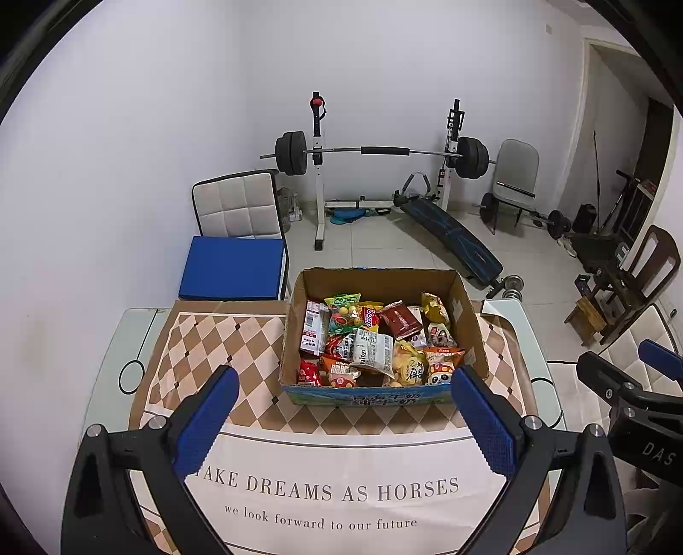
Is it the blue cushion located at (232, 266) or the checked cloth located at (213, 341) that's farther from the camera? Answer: The blue cushion
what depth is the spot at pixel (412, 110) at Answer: 162.5cm
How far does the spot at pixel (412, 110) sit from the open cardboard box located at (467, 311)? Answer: 185.1cm
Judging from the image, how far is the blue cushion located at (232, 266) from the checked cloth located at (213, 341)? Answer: 53.5cm
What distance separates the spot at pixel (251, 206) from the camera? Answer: 111.4cm
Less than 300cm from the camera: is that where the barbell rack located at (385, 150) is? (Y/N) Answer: Y
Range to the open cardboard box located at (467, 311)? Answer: 45.4cm
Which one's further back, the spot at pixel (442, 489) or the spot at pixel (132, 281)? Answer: The spot at pixel (132, 281)
